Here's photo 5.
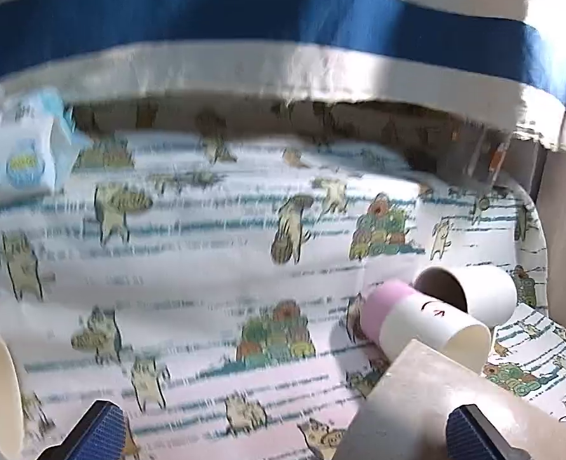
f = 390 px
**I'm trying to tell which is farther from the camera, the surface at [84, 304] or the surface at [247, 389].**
surface at [247, 389]

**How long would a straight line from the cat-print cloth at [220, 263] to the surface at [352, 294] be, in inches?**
5.8

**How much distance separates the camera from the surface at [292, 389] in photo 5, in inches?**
11.6

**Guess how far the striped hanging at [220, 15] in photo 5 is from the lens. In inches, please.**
10.8

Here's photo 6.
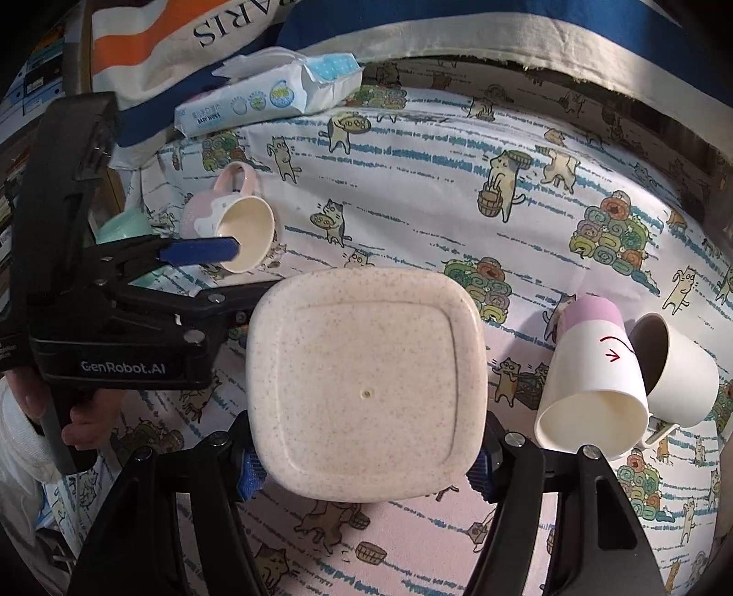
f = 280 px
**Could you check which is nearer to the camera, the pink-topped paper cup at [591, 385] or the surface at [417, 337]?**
surface at [417, 337]

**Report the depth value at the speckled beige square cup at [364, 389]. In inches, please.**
2.7

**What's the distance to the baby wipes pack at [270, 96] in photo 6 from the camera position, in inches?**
7.3

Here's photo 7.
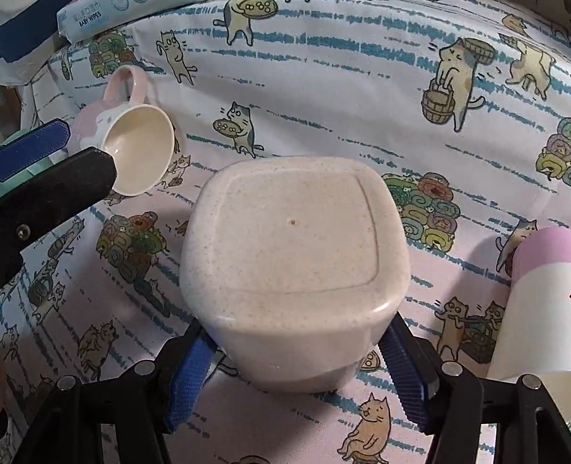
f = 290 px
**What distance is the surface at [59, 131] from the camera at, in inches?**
5.0

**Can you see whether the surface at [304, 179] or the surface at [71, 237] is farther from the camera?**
surface at [71, 237]

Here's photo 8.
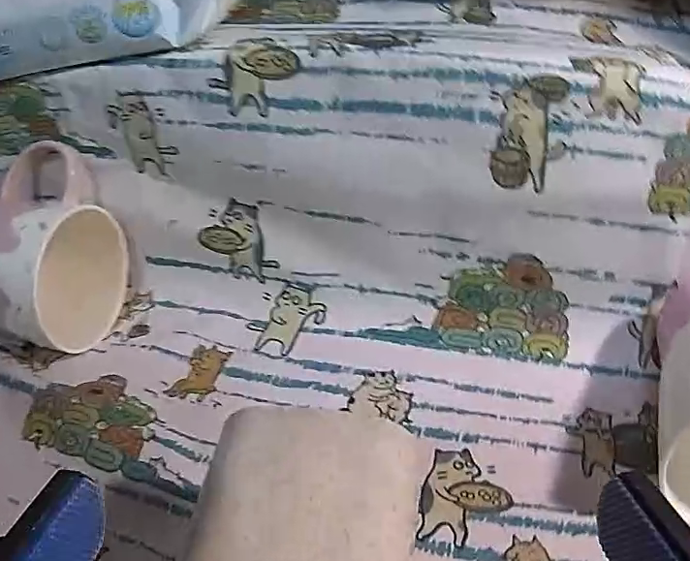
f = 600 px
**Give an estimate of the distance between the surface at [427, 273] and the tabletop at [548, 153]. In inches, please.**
3.7

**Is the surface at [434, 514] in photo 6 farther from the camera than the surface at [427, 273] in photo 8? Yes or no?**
No.

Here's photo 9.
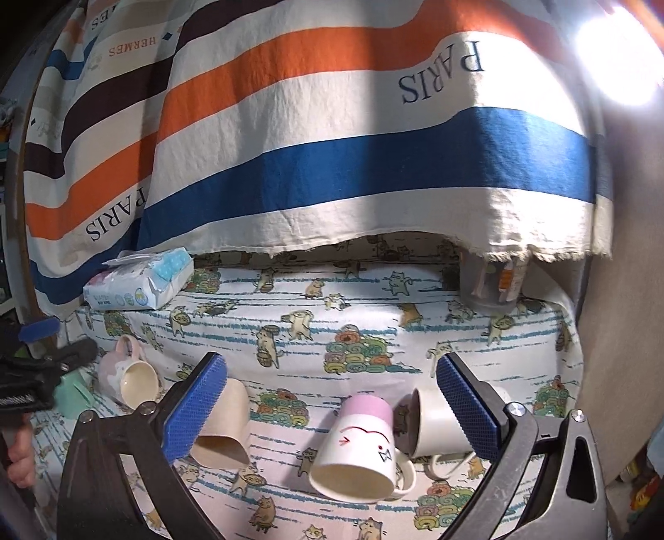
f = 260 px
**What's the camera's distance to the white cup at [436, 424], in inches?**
8.1

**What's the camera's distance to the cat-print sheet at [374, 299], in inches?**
11.7

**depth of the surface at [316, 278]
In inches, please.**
13.8

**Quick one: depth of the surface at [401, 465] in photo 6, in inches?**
2.5

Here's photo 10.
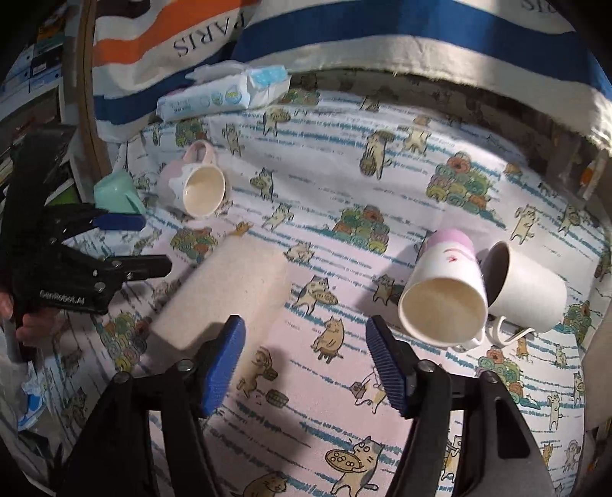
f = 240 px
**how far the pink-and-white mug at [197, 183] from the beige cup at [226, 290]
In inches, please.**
9.8

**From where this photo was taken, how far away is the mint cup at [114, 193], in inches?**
11.1

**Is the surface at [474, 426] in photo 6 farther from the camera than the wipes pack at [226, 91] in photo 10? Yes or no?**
No.

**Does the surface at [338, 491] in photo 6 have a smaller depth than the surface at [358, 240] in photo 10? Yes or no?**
Yes.

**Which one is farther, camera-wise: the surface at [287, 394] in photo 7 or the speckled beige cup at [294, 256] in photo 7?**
surface at [287, 394] in photo 7

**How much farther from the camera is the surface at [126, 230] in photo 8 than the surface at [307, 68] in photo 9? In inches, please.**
5.9

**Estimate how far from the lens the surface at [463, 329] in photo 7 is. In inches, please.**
6.1

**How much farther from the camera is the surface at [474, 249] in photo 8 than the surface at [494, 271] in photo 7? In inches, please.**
4.9

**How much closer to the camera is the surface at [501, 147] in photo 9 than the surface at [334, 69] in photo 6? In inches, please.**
2.4

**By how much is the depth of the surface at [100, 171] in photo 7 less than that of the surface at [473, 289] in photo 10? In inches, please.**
2.3

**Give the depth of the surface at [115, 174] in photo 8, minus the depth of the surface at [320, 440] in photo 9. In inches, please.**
2.2

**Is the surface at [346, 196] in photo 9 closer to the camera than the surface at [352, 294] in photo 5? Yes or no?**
Yes.

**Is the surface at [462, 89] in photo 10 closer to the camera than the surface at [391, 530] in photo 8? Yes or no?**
No.

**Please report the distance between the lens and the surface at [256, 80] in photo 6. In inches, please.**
7.0

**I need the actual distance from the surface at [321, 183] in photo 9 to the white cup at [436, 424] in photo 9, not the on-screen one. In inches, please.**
10.6

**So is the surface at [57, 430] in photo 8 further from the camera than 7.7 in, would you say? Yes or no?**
Yes.

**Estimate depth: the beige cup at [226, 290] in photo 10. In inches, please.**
5.7

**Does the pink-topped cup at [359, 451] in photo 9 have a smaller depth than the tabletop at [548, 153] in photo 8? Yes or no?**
Yes.

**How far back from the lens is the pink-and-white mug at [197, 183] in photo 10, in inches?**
12.6

